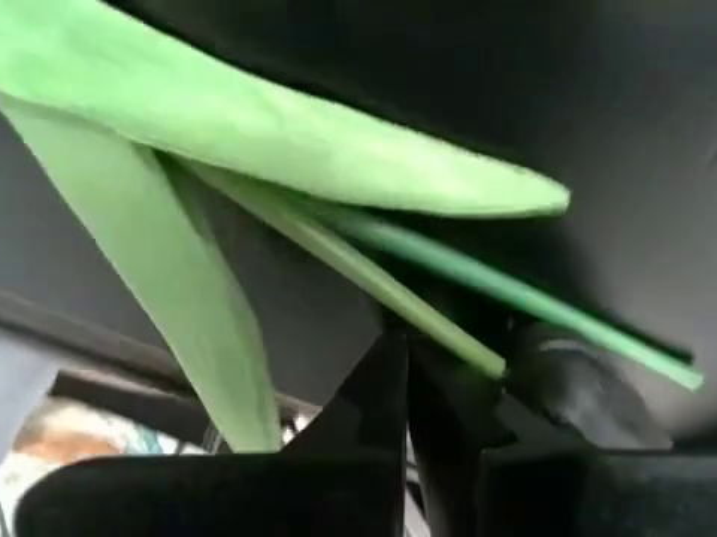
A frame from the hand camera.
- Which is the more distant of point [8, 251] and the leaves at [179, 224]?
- Point [8, 251]
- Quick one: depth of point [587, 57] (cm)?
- Approximately 6.7 cm
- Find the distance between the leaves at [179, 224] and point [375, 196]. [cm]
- Approximately 3.7 cm
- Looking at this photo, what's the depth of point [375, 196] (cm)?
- Approximately 7.9 cm
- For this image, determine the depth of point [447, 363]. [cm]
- Approximately 8.6 cm
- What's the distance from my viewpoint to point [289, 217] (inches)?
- Approximately 3.4 in
